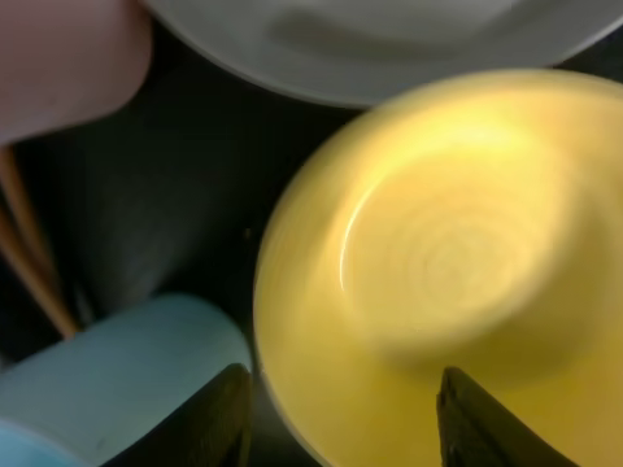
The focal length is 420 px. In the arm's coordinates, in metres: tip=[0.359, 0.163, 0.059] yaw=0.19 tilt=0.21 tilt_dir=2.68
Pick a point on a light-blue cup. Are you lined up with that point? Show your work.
Light-blue cup: pixel (83, 397)
Going straight down, the gripper lands at: (370, 283)
Error right in the image ≈ -0.063 m
Error up in the image ≈ -0.007 m
Image right, in the arm's axes = (cos(yaw), sin(yaw)) = (cos(0.19), sin(0.19)) = (0.982, 0.189)
Image up, in the arm's axes = (-sin(yaw), cos(yaw)) = (-0.189, 0.982)
Move = error right × image right + error up × image up = -0.063 × (0.982, 0.189) + (-0.007) × (-0.189, 0.982) = (-0.061, -0.019) m
Target = tip + move = (0.359, 0.163) + (-0.061, -0.019) = (0.298, 0.144) m
Distance to move = √((-0.061)² + (-0.019)²) = 0.064 m
Lined up (within 0.02 m)? 0.064 ≥ 0.02, so no
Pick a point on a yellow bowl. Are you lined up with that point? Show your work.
Yellow bowl: pixel (514, 231)
Going straight down, the gripper lands at: (370, 283)
Error right in the image ≈ 0.047 m
Error up in the image ≈ 0.023 m
Image right, in the arm's axes = (cos(yaw), sin(yaw)) = (cos(0.19), sin(0.19)) = (0.982, 0.189)
Image up, in the arm's axes = (-sin(yaw), cos(yaw)) = (-0.189, 0.982)
Move = error right × image right + error up × image up = 0.047 × (0.982, 0.189) + 0.023 × (-0.189, 0.982) = (0.042, 0.031) m
Target = tip + move = (0.359, 0.163) + (0.042, 0.031) = (0.401, 0.194) m
Distance to move = √(0.042² + 0.031²) = 0.052 m
Lined up (within 0.02 m)? 0.052 ≥ 0.02, so no
